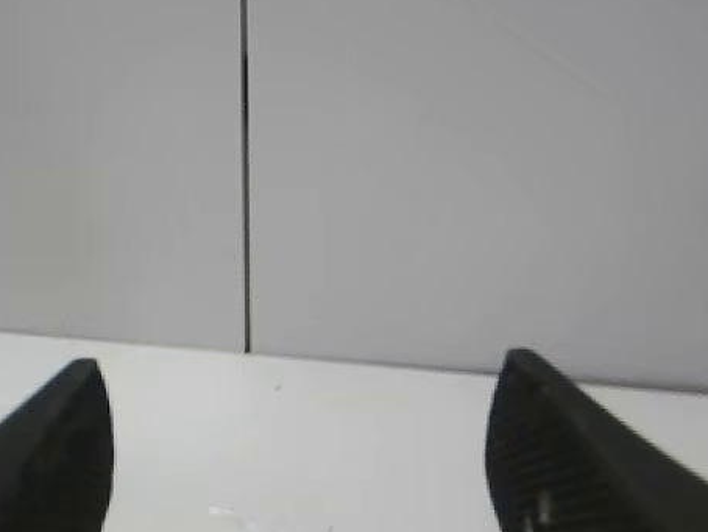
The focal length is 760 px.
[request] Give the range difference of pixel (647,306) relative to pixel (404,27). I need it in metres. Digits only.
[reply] 0.079
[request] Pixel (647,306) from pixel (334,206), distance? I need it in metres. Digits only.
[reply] 0.216
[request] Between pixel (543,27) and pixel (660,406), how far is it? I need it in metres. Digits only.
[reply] 0.263
